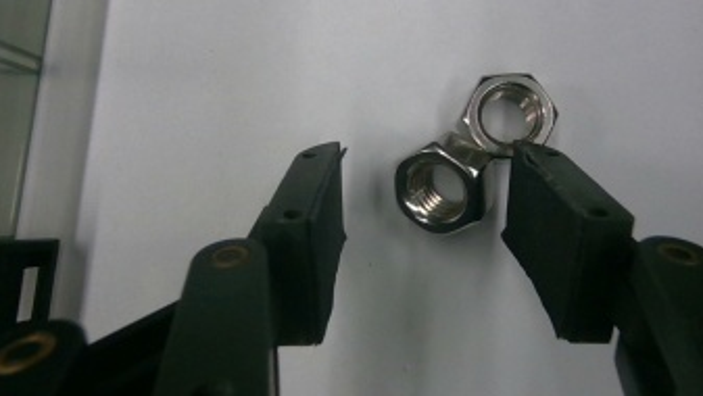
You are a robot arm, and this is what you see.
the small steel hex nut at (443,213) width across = 2.4cm
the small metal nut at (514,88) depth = 11.0cm
